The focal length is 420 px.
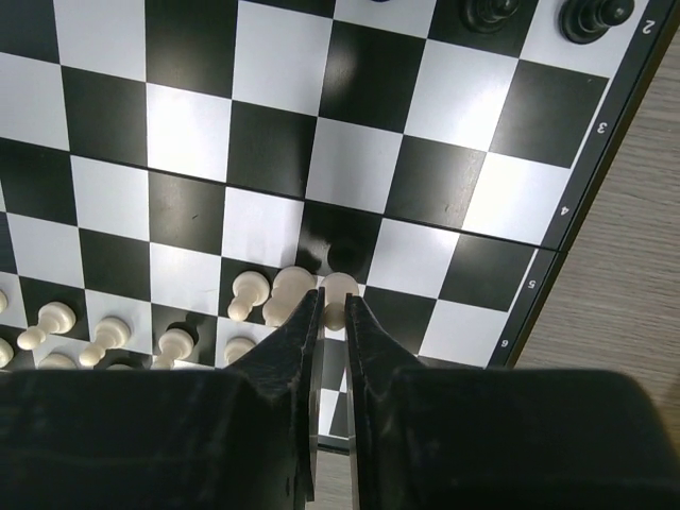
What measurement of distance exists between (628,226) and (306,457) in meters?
0.166

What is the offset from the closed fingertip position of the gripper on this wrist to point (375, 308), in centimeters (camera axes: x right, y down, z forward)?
(1.8, 0.6, 3.4)

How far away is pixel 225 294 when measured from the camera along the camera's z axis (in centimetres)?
18.6

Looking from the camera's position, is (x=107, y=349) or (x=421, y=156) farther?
(x=107, y=349)

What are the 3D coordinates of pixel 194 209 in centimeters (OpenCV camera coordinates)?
(-6.0, -1.8, 16.9)

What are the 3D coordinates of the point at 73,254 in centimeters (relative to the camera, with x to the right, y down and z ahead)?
(-11.9, 0.0, 18.3)

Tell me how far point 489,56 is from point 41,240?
195 mm

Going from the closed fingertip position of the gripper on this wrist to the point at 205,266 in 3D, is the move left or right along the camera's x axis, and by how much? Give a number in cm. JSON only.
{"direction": "left", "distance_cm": 5.6}

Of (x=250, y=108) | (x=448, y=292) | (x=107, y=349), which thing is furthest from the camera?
(x=107, y=349)

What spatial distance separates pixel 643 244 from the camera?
179mm

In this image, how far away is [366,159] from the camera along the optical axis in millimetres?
155

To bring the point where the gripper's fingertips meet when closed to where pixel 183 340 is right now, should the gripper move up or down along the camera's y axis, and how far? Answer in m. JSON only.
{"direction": "down", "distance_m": 0.022}

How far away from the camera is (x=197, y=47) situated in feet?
0.466

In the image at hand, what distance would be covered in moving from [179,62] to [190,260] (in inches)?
3.10

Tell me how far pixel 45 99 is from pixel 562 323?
24.0 centimetres

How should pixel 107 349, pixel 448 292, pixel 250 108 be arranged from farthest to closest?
pixel 107 349, pixel 448 292, pixel 250 108

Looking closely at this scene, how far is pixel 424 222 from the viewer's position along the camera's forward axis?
16.5 cm

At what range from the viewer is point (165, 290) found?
0.187 meters

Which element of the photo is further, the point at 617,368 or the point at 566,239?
the point at 617,368

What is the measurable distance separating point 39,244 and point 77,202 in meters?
0.031

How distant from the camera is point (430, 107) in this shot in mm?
146

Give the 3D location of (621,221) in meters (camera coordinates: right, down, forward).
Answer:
(0.119, -0.014, 0.175)

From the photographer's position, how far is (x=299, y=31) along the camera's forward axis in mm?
138

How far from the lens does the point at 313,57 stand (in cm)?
14.1

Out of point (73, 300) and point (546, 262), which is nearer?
point (546, 262)

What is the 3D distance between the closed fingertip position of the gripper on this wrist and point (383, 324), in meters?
0.045

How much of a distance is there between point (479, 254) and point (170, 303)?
0.453ft
